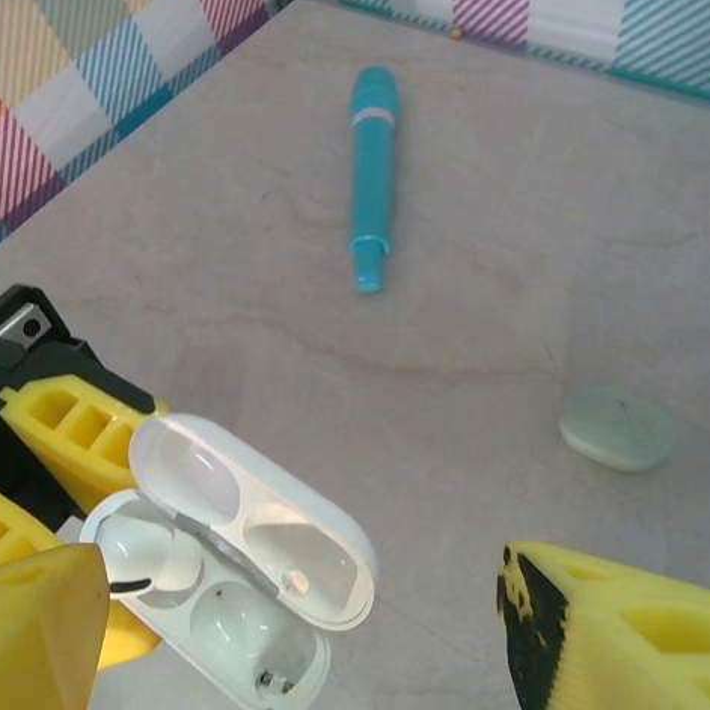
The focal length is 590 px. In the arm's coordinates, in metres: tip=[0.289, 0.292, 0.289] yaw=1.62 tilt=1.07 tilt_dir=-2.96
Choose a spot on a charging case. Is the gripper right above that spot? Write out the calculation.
Charging case: pixel (287, 573)
Going straight down, the gripper lands at: (331, 604)
Offset right in the image ≈ -0.009 m
Offset up in the image ≈ 0.005 m
Image right, in the arm's axes = (cos(yaw), sin(yaw)) = (cos(1.62), sin(1.62)) = (-0.049, 0.999)
Image up, in the arm's axes = (-sin(yaw), cos(yaw)) = (-0.999, -0.049)
Move = offset right × image right + offset up × image up = -0.009 × (-0.049, 0.999) + 0.005 × (-0.999, -0.049) = (-0.005, -0.009) m
Target = tip + move = (0.289, 0.292) + (-0.005, -0.009) = (0.284, 0.283) m
Length of the move = √((-0.005)² + (-0.009)²) = 0.010 m
Lined up (within 0.02 m)? 0.010 < 0.02, so yes
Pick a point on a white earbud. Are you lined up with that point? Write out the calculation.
White earbud: pixel (149, 558)
Going straight down, the gripper lands at: (331, 604)
Offset right in the image ≈ -0.038 m
Offset up in the image ≈ 0.010 m
Image right, in the arm's axes = (cos(yaw), sin(yaw)) = (cos(1.62), sin(1.62)) = (-0.049, 0.999)
Image up, in the arm's axes = (-sin(yaw), cos(yaw)) = (-0.999, -0.049)
Move = offset right × image right + offset up × image up = -0.038 × (-0.049, 0.999) + 0.010 × (-0.999, -0.049) = (-0.008, -0.038) m
Target = tip + move = (0.289, 0.292) + (-0.008, -0.038) = (0.281, 0.254) m
Length of the move = √((-0.008)² + (-0.038)²) = 0.039 m
Lined up (within 0.02 m)? 0.039 ≥ 0.02, so no
